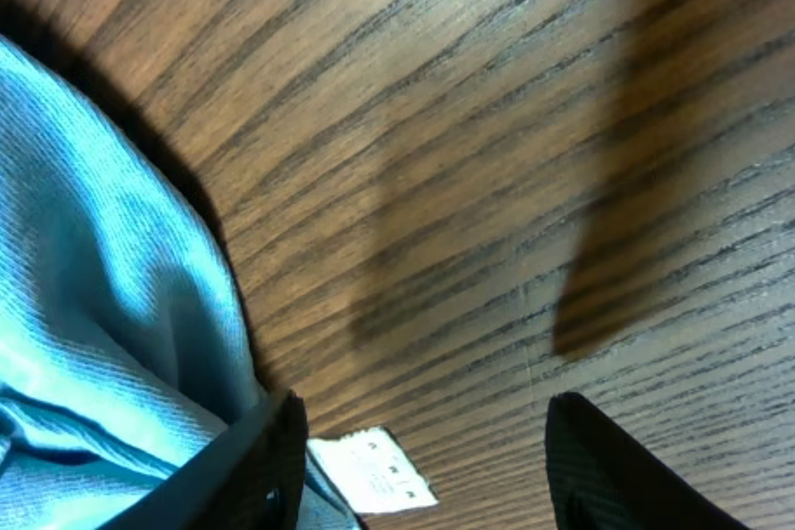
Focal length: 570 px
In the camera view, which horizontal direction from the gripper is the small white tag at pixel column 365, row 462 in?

left

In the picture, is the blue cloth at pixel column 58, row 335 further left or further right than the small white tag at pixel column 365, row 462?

left

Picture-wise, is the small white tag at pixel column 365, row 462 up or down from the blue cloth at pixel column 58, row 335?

down

